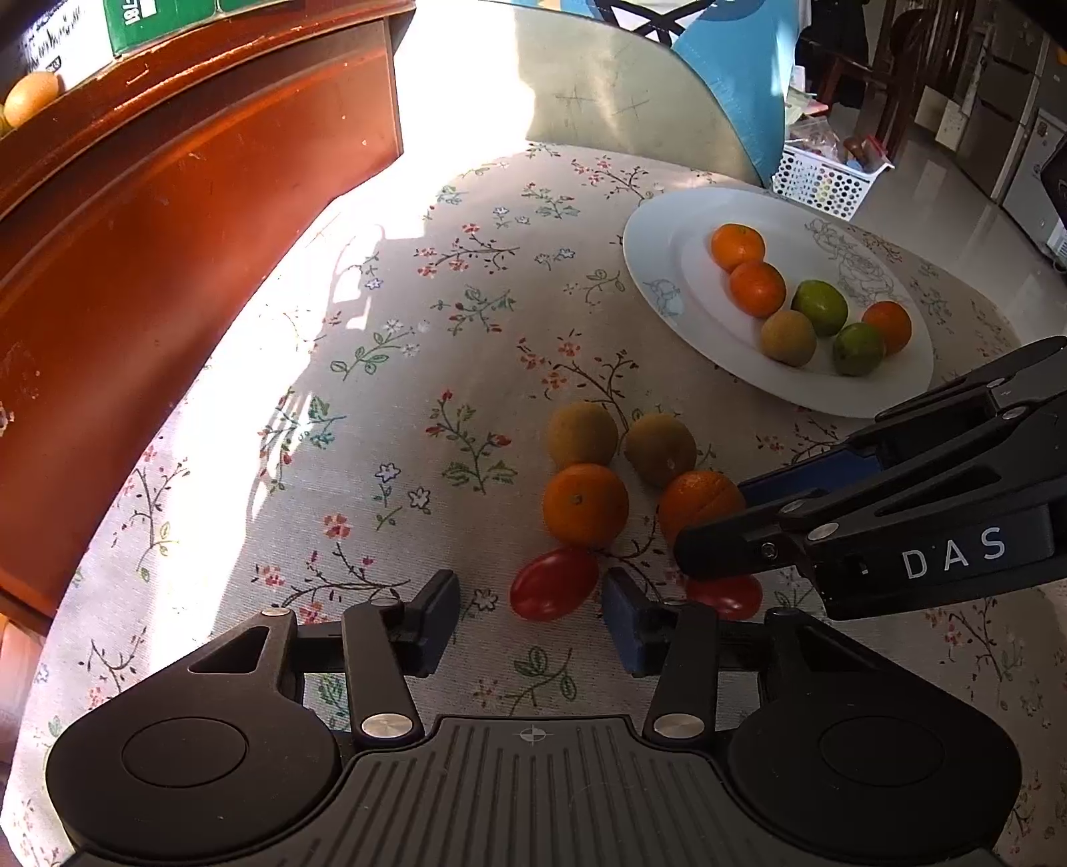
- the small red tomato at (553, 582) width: 0.8 in.
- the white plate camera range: 10.5 in.
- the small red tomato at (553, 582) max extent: 1.2 in.
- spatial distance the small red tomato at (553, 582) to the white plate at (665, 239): 8.5 in.
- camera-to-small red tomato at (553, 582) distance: 6.0 in.
